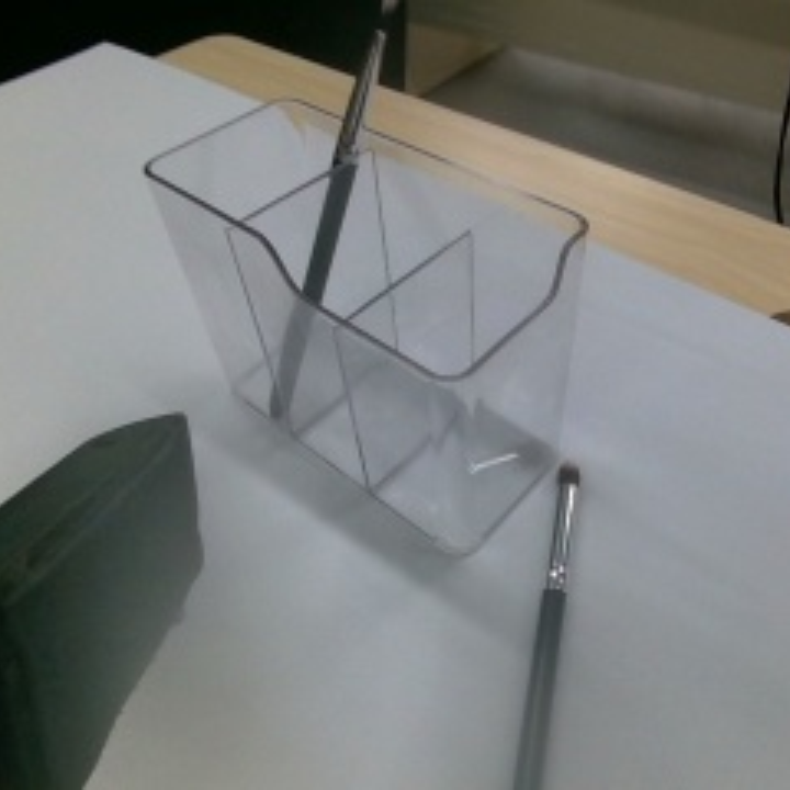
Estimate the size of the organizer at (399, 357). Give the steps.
True span ≈ 15.2 cm
Opposite edges: (184, 141), (561, 419)
Apparent span = √((561 - 184)² + (419 - 141)²) = 468 px
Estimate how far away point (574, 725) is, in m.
0.200
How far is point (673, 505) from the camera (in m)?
0.248
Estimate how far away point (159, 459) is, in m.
0.081
